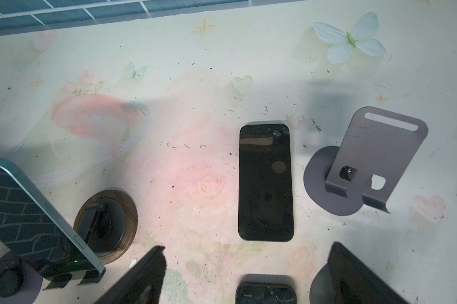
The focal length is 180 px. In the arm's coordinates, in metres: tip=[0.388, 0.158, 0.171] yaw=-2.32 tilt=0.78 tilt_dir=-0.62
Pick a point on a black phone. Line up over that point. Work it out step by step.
Black phone: at (265, 216)
Where the gripper would land: (256, 227)
Error right in the image ≈ 0.012 m
Error up in the image ≈ 0.012 m
Image right, in the arm's axes = (cos(yaw), sin(yaw)) = (cos(-2.32), sin(-2.32)) = (-0.681, -0.732)
Image up, in the arm's axes = (-sin(yaw), cos(yaw)) = (0.732, -0.681)
Move = error right × image right + error up × image up = 0.012 × (-0.681, -0.732) + 0.012 × (0.732, -0.681) = (0.001, -0.017) m
Goal = tip + move = (0.388, 0.158) + (0.001, -0.017) = (0.389, 0.141) m
Distance to move = √(0.001² + (-0.017)²) = 0.017 m
Lined up to begin with (within 0.02 m)? 0.017 < 0.02, so yes
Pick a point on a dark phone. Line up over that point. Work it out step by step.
Dark phone: at (253, 293)
Where the gripper would land: (256, 227)
Error right in the image ≈ -0.007 m
Error up in the image ≈ -0.068 m
Image right, in the arm's axes = (cos(yaw), sin(yaw)) = (cos(-2.32), sin(-2.32)) = (-0.681, -0.732)
Image up, in the arm's axes = (-sin(yaw), cos(yaw)) = (0.732, -0.681)
Move = error right × image right + error up × image up = -0.007 × (-0.681, -0.732) + (-0.068) × (0.732, -0.681) = (-0.045, 0.051) m
Goal = tip + move = (0.388, 0.158) + (-0.045, 0.051) = (0.343, 0.209) m
Distance to move = √((-0.045)² + 0.051²) = 0.068 m
Lined up to begin with (within 0.02 m)? 0.068 ≥ 0.02, so no
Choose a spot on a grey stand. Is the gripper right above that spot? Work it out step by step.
Grey stand: at (378, 148)
Where the gripper would land: (256, 227)
Error right in the image ≈ 0.118 m
Error up in the image ≈ 0.070 m
Image right, in the arm's axes = (cos(yaw), sin(yaw)) = (cos(-2.32), sin(-2.32)) = (-0.681, -0.732)
Image up, in the arm's axes = (-sin(yaw), cos(yaw)) = (0.732, -0.681)
Move = error right × image right + error up × image up = 0.118 × (-0.681, -0.732) + 0.070 × (0.732, -0.681) = (-0.029, -0.134) m
Goal = tip + move = (0.388, 0.158) + (-0.029, -0.134) = (0.359, 0.024) m
Distance to move = √((-0.029)² + (-0.134)²) = 0.137 m
Lined up (within 0.02 m)? 0.137 ≥ 0.02, so no
